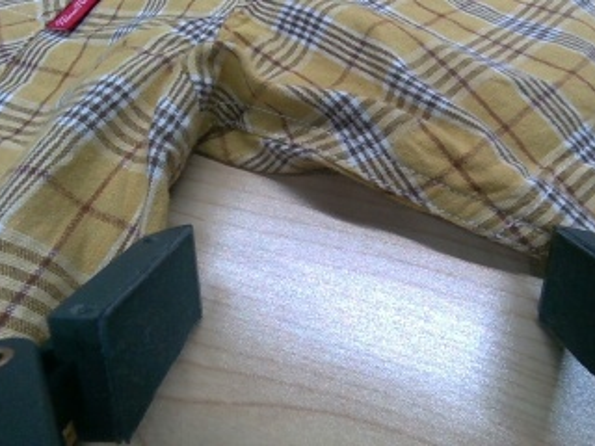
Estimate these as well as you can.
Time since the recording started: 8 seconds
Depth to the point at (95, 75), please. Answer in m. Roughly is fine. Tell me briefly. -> 0.12m, roughly.
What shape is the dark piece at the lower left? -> It is blocky, with flat faces and straight edges.
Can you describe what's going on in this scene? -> A yellow plaid garment or cloth lies rumpled across a pale, wood-grained surface, with a small red tag near the top left. Dark gripper fingers reach in from the left and right edges, and light reflects off the bare surface between them.
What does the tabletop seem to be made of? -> Wood or wood-look laminate
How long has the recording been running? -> It has been running for 8 seconds.
